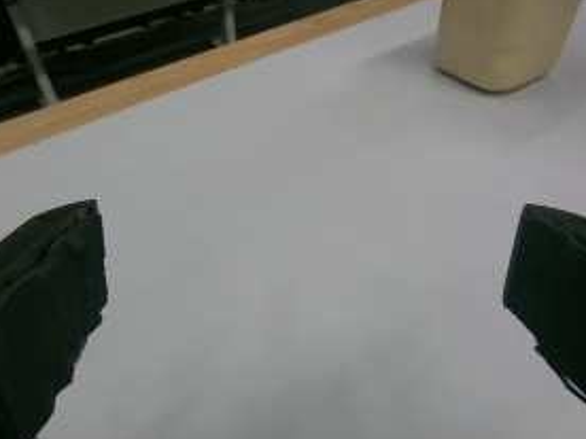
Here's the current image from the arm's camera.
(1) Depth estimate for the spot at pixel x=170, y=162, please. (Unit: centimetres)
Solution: 34.0
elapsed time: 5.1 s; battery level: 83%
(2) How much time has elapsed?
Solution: 5.1 s
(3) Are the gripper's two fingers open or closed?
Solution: Open, wide apart
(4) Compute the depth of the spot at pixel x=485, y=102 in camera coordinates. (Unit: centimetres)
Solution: 39.1
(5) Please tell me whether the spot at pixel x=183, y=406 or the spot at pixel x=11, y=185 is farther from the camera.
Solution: spot at pixel x=11, y=185
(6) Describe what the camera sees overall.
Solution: A plain white tabletop with a light wooden edge fills most of the view, and a cream-coloured container is partly visible at the top right. Two dark gripper fingers with rough edges show at the left and right sides. Beyond the table's edge, the background is dark with some blurry metal bars.
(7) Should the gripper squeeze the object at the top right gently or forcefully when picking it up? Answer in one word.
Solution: Gently
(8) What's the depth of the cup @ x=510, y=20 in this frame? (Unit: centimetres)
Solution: 35.2
